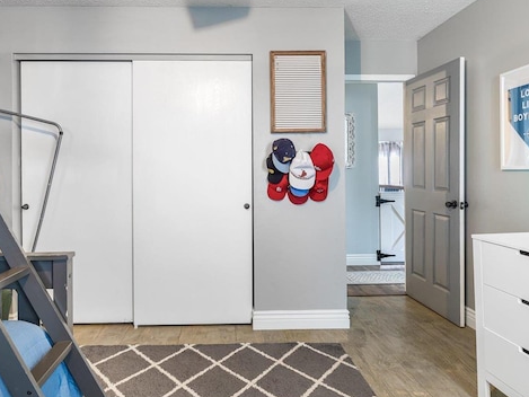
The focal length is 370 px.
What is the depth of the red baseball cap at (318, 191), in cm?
276.2
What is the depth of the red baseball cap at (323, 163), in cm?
270.7
